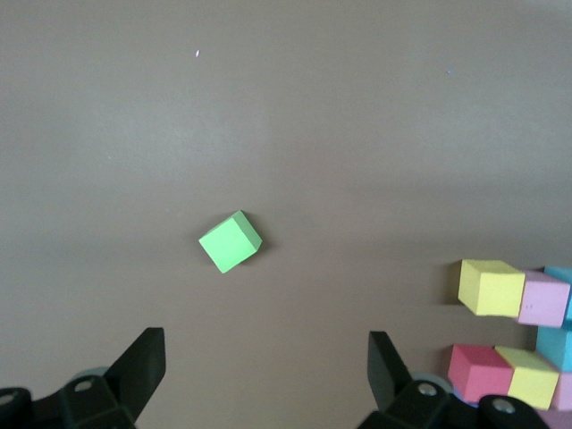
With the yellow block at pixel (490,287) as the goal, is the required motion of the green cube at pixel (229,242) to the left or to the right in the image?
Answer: right
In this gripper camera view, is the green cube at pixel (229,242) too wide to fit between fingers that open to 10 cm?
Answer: nope
